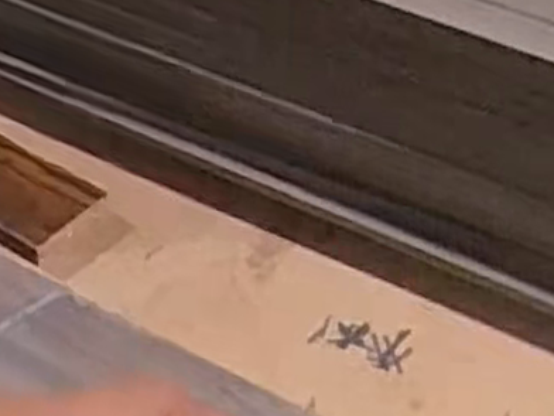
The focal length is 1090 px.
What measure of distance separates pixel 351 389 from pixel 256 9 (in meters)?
0.214

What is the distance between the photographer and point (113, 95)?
2.251 feet

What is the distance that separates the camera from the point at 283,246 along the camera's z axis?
2.201ft

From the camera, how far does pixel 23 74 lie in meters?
0.713

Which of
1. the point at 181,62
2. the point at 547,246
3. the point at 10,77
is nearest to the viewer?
the point at 547,246

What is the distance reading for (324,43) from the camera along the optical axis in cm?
59.0

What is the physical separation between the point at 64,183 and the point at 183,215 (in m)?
0.078

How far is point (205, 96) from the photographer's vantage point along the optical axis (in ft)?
2.147

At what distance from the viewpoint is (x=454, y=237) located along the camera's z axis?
620mm

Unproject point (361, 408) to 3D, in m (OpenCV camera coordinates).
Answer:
(0.044, 0.106, 0.574)

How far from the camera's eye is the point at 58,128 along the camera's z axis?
0.716m

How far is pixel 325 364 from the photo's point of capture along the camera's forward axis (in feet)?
1.967

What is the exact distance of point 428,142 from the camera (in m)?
0.592

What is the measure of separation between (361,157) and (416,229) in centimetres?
5.3

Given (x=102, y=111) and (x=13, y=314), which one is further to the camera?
(x=102, y=111)

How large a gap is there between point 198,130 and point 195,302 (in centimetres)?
11.2

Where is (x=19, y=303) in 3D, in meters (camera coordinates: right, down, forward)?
(-0.145, 0.054, 0.609)

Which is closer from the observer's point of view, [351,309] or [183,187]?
[351,309]

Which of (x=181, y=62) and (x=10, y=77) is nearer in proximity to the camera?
(x=181, y=62)

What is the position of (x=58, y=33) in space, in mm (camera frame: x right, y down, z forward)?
(-137, -110, 683)

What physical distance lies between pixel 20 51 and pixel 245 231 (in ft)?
0.618

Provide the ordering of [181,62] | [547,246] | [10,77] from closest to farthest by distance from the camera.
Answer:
[547,246], [181,62], [10,77]

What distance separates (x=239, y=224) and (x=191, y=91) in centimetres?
8.8
